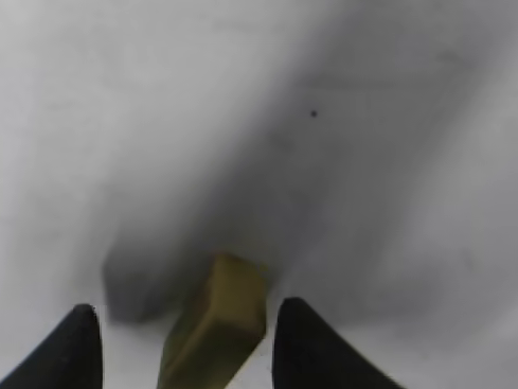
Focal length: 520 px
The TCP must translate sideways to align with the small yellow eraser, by 0.6 cm right.
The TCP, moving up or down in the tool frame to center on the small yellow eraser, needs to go 1.2 cm up.
